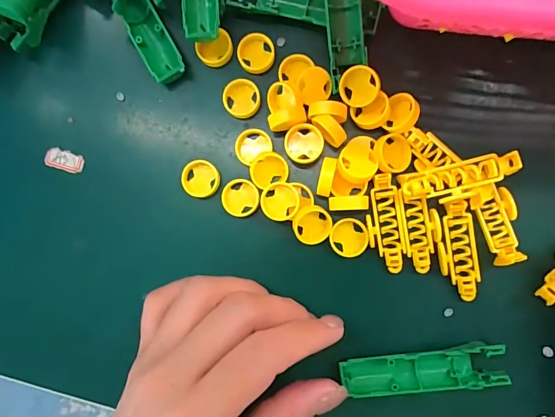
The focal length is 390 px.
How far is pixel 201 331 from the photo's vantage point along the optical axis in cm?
16.4

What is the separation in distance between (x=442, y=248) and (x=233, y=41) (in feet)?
0.496

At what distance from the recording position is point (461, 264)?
0.194 meters

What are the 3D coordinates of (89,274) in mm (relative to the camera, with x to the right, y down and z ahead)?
(-107, 37, 224)

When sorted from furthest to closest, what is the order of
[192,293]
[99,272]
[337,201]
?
[99,272] > [337,201] > [192,293]

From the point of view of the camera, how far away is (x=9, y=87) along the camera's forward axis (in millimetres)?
224

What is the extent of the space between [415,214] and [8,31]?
0.239m

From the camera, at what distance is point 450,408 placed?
0.206m

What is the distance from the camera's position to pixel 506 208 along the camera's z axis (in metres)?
0.191

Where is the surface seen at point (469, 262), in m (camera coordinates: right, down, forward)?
(0.094, 0.026, 0.193)

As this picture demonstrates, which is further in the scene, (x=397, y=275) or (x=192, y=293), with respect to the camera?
(x=397, y=275)

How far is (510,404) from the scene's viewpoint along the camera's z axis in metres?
0.198

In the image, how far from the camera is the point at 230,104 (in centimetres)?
21.0

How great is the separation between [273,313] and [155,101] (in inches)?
5.14

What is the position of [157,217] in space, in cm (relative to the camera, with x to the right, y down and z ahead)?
(-6.8, 0.5, 22.3)

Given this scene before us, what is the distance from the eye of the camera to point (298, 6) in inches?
8.11

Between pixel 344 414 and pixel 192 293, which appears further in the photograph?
pixel 344 414

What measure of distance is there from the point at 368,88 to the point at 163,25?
112mm

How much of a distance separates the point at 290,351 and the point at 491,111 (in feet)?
0.509

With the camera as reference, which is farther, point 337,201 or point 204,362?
point 337,201

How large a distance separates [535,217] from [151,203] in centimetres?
20.1

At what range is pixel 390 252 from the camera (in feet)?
0.647

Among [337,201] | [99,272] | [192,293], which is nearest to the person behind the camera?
[192,293]
